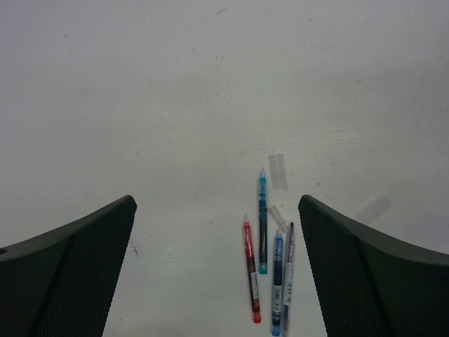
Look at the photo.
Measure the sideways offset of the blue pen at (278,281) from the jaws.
right 6.5cm
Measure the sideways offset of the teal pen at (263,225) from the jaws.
right 4.9cm
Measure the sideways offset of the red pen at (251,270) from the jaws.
right 3.5cm
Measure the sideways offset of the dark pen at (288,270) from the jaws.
right 7.8cm
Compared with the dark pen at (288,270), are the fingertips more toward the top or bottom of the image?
top
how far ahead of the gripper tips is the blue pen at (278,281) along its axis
approx. 3.3cm
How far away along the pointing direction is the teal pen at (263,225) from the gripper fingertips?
approx. 8.4cm
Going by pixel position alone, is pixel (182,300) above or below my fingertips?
below
